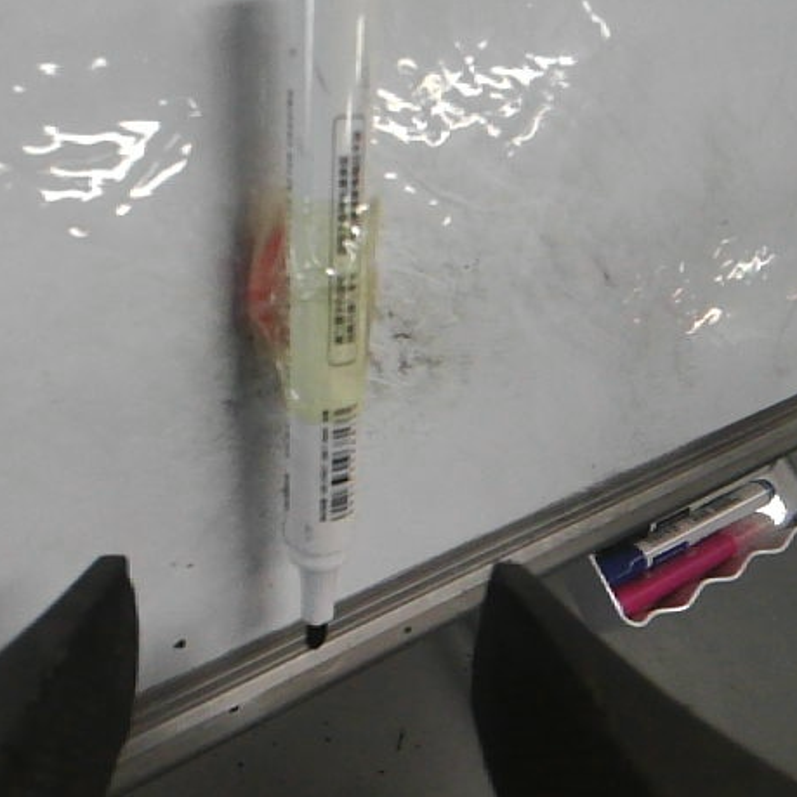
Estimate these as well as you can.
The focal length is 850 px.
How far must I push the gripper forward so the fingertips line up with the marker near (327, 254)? 71 mm
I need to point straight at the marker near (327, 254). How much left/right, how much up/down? right: 4 mm, then up: 35 mm
